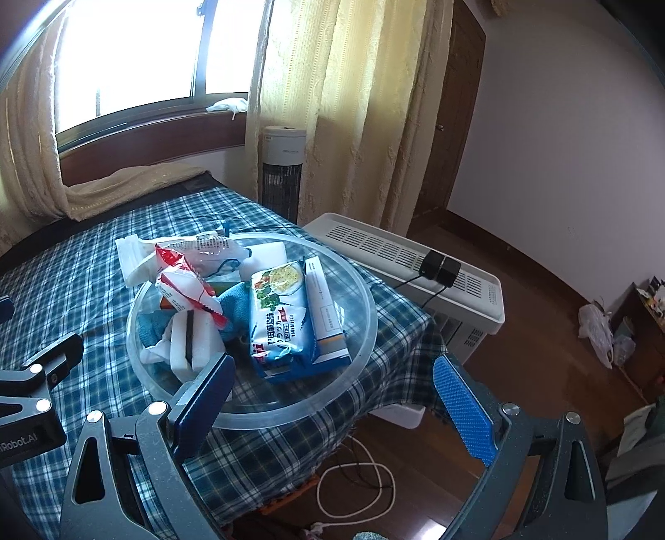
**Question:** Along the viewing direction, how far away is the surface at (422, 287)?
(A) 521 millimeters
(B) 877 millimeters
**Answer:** A

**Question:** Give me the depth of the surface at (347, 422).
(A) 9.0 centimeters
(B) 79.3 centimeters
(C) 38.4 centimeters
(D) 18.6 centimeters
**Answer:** D

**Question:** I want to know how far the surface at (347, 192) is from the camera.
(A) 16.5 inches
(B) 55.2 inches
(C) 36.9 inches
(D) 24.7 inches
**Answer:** C

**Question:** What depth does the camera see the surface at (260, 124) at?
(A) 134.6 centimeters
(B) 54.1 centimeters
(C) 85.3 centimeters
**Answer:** B

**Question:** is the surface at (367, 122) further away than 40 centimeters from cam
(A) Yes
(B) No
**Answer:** A

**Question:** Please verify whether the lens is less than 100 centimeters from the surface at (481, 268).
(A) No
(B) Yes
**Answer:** A

